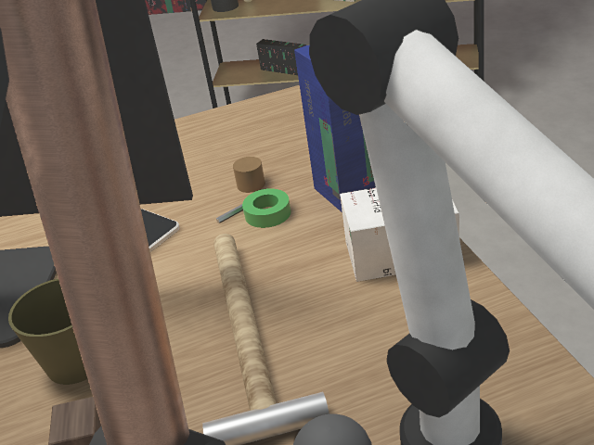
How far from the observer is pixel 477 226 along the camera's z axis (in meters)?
2.285

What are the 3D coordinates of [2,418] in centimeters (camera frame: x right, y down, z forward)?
(-28.2, 18.8, 79.7)

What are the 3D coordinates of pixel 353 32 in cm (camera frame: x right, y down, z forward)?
(3.3, -11.1, 47.7)

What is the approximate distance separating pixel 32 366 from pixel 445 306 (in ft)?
1.561

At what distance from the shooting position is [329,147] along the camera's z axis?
96.0 cm

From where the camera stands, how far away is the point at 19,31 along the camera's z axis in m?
0.405

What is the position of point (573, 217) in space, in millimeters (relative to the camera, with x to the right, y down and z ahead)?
(139, -3, 405)

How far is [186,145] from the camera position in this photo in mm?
1196

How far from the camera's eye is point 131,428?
541 millimetres

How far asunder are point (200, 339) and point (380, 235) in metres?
0.217

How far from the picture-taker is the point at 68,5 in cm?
40.8

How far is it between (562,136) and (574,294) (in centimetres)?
78.1

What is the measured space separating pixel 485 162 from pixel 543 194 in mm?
38

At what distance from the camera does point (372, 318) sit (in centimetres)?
84.1

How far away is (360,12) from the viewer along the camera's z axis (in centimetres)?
48.2

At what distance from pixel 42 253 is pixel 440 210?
0.608 m

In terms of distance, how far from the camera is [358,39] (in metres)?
0.476
